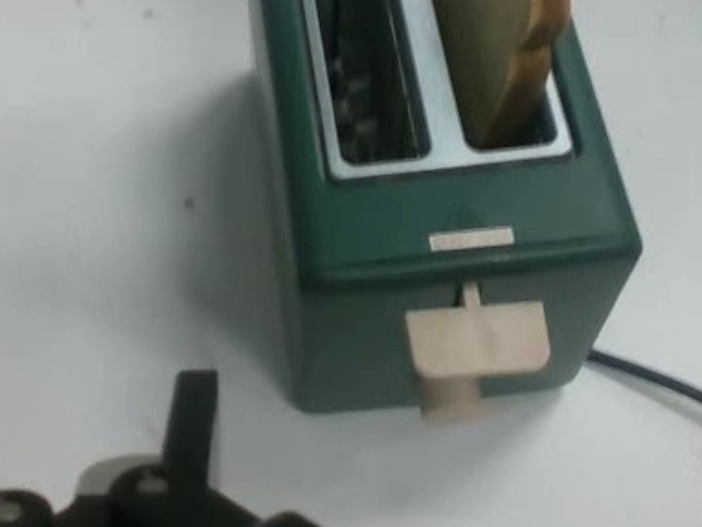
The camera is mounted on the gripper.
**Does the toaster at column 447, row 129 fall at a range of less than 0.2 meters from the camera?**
No.

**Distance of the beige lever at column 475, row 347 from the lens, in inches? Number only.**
16

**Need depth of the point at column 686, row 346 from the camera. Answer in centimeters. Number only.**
56

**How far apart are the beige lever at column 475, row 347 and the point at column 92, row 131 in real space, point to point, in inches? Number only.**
12

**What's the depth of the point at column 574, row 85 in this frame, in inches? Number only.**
17

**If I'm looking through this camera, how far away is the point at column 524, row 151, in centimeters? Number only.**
42

